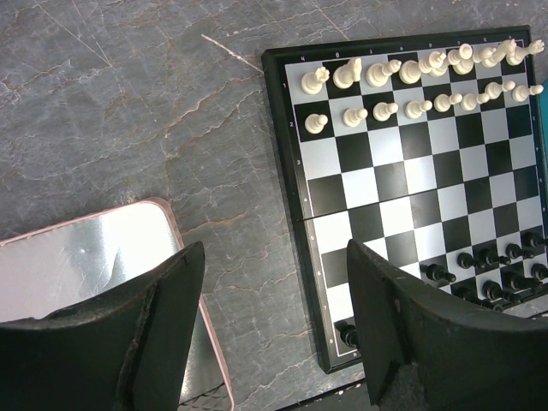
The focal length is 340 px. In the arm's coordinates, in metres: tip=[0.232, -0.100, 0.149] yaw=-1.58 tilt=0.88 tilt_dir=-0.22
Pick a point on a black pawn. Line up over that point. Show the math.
Black pawn: at (465, 260)
Going straight down, the gripper lands at: (235, 226)
Error right in the picture ≈ 0.219 m
Error up in the picture ≈ -0.037 m
Picture right, in the arm's axes = (cos(yaw), sin(yaw)) = (cos(-1.58), sin(-1.58)) = (-0.009, -1.000)
Picture up, in the arm's axes = (-sin(yaw), cos(yaw)) = (1.000, -0.009)
Move = error right × picture right + error up × picture up = 0.219 × (-0.009, -1.000) + (-0.037) × (1.000, -0.009) = (-0.039, -0.219) m
New position = tip + move = (0.232, -0.100) + (-0.039, -0.219) = (0.193, -0.319) m
Length of the move = √((-0.039)² + (-0.219)²) = 0.222 m
Already lined up (within 0.02 m)? 0.222 ≥ 0.02, so no
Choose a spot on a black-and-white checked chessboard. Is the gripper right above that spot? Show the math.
Black-and-white checked chessboard: at (432, 187)
Going straight down, the gripper lands at: (235, 226)
Error right in the picture ≈ 0.184 m
Error up in the picture ≈ 0.033 m
Picture right, in the arm's axes = (cos(yaw), sin(yaw)) = (cos(-1.58), sin(-1.58)) = (-0.009, -1.000)
Picture up, in the arm's axes = (-sin(yaw), cos(yaw)) = (1.000, -0.009)
Move = error right × picture right + error up × picture up = 0.184 × (-0.009, -1.000) + 0.033 × (1.000, -0.009) = (0.031, -0.184) m
New position = tip + move = (0.232, -0.100) + (0.031, -0.184) = (0.263, -0.284) m
Length of the move = √(0.031² + (-0.184)²) = 0.187 m
Lined up (within 0.02 m)? 0.187 ≥ 0.02, so no
